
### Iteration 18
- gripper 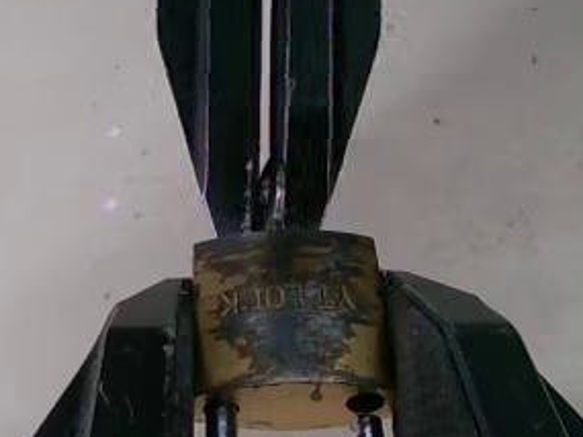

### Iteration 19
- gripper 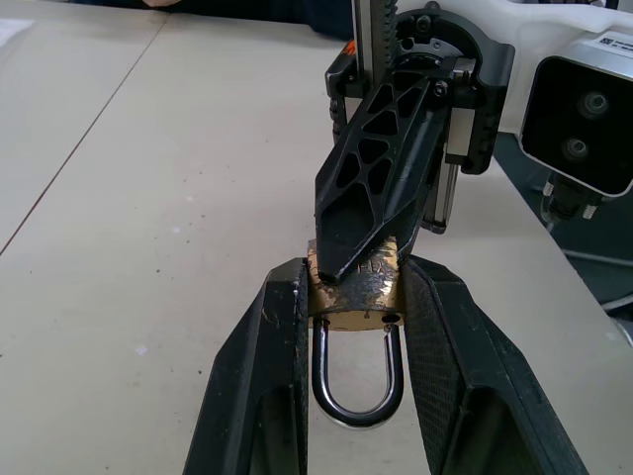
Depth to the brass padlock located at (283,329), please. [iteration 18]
The brass padlock located at (283,329) sits about 3.6 inches away.
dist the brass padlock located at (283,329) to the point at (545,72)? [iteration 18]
About 6.1 inches apart.
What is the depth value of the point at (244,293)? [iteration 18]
3.7 inches.
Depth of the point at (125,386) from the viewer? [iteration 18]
The depth is 2.8 inches.
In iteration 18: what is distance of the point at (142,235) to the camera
9.9 inches or so.
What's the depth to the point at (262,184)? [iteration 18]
Roughly 4.4 inches from the viewpoint.
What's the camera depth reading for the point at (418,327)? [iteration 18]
3.4 inches.
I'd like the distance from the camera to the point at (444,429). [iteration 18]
Estimated at 2.9 inches.
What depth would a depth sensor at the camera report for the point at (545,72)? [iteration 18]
Looks like 8.7 inches.
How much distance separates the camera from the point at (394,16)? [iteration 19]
The point at (394,16) sits about 4.7 inches away.
